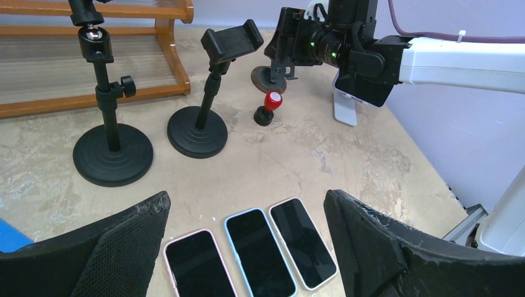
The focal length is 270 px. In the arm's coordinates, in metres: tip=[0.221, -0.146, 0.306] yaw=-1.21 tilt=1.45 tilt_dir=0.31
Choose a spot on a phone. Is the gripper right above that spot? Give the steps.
Phone: at (257, 253)
Spot straight below the gripper: (186, 278)
Gap right in the picture ~ 0.103 m
Gap up in the picture ~ 0.044 m
Picture right, in the arm's axes = (cos(yaw), sin(yaw)) = (cos(-1.21), sin(-1.21)) = (0.353, -0.936)
Picture up, in the arm's axes = (-sin(yaw), cos(yaw)) = (0.936, 0.353)
Move = gap right * picture right + gap up * picture up = 0.103 * (0.353, -0.936) + 0.044 * (0.936, 0.353) = (0.078, -0.081) m
New position = tip + move = (0.221, -0.146) + (0.078, -0.081) = (0.299, -0.227) m
Distance to move = sqrt(0.078**2 + (-0.081)**2) = 0.112 m
Lined up (within 0.02 m)? 0.112 >= 0.02, so no
